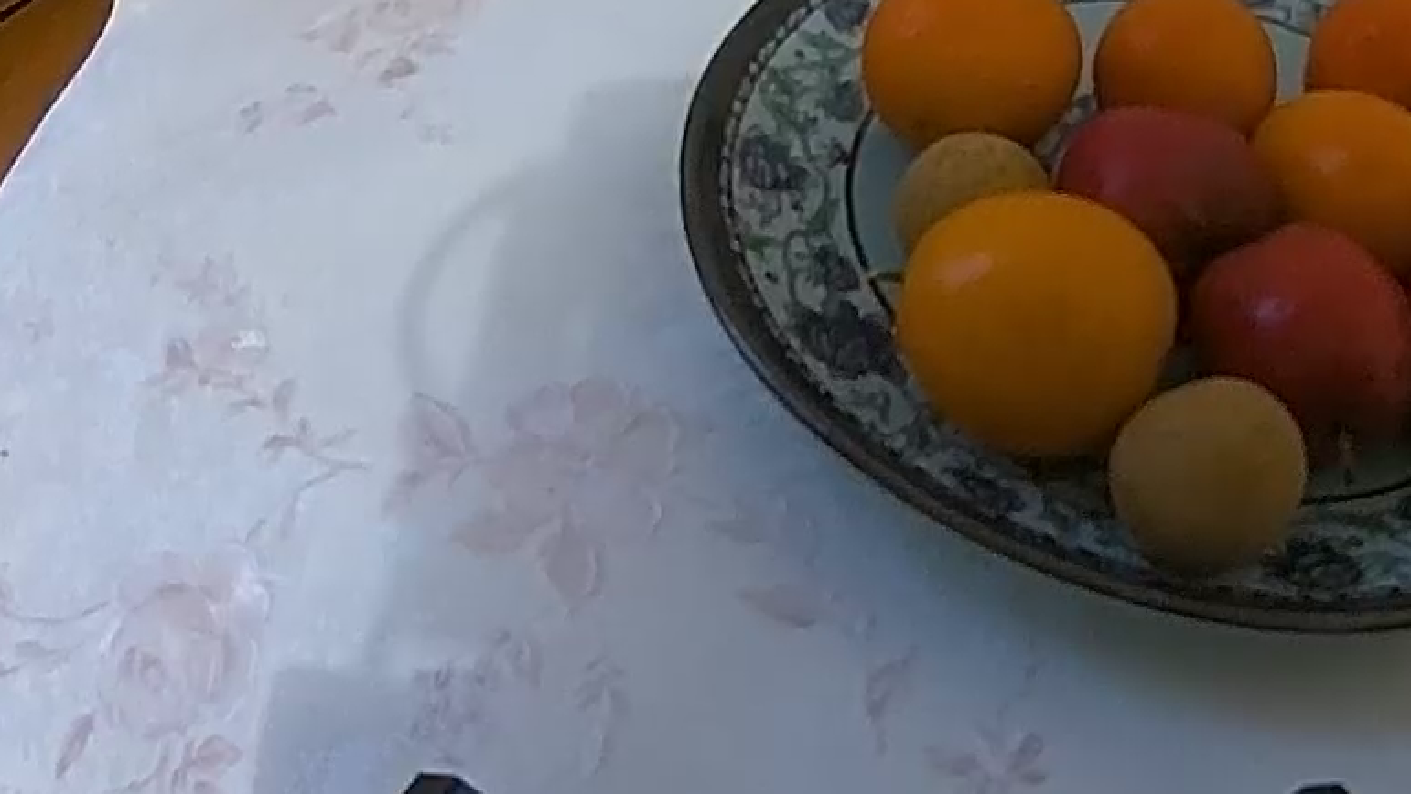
Query: Compared with the left side of the image, does the right side show less or more of the brown fruit located at x=1210, y=465?
Result: more
Query: If the image were cropped to keep only x >= width / 2, would the brown fruit located at x=1210, y=465 be cut out?
Result: no
